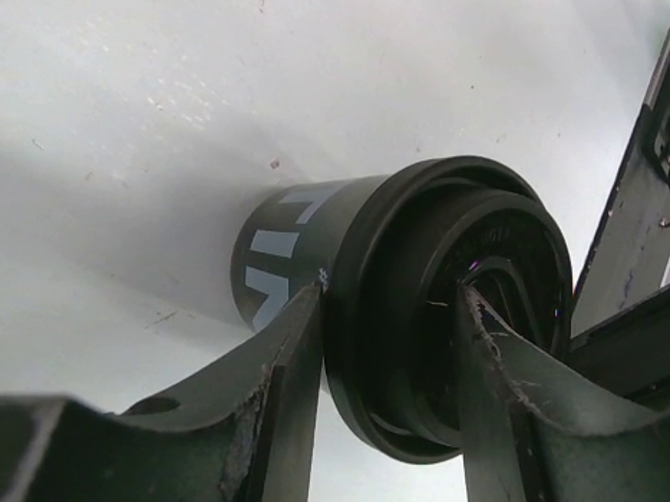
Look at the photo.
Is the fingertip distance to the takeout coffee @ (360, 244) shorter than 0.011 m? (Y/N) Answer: N
